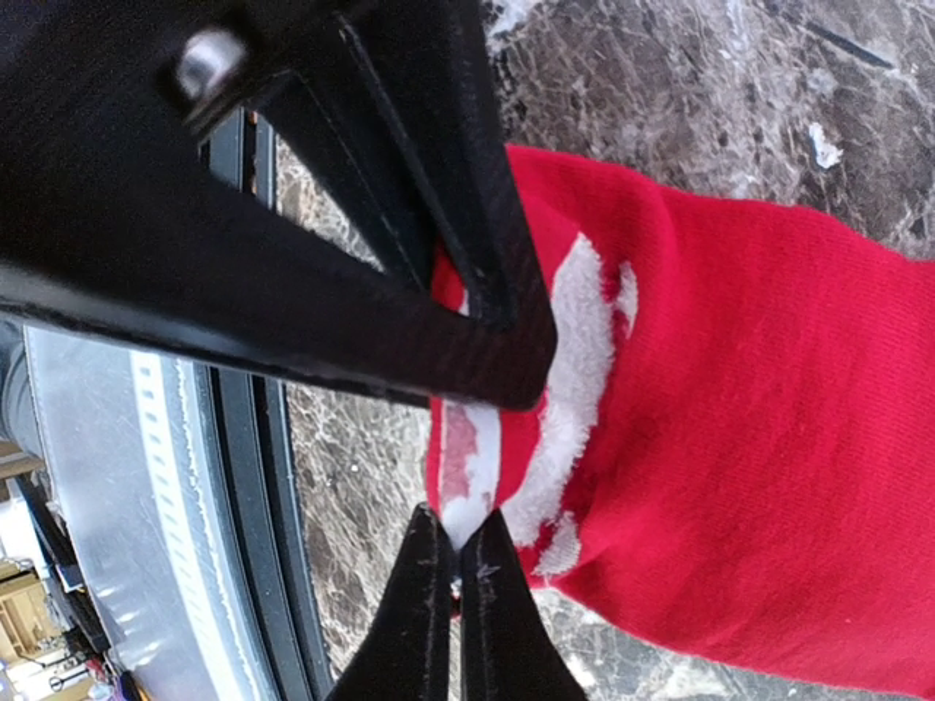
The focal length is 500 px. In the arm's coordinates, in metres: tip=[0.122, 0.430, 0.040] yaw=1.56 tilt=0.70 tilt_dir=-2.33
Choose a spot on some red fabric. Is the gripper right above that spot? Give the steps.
Red fabric: at (748, 507)
Spot straight below the gripper: (529, 474)
Gap right in the image ≈ 0.046 m
Gap up in the image ≈ 0.006 m (as if seen from straight overhead; perspective puts the point's pixel below the landing spot)
Image right, in the arm's axes = (cos(yaw), sin(yaw)) = (cos(1.56), sin(1.56)) = (0.011, 1.000)
Image up, in the arm's axes = (-sin(yaw), cos(yaw)) = (-1.000, 0.011)
Move = gap right × image right + gap up × image up = 0.046 × (0.011, 1.000) + 0.006 × (-1.000, 0.011) = (-0.005, 0.046) m
Target = tip + move = (0.122, 0.430) + (-0.005, 0.046) = (0.117, 0.476) m
Distance to move = √((-0.005)² + 0.046²) = 0.046 m
Lined up (within 0.02 m)? 0.046 ≥ 0.02, so no
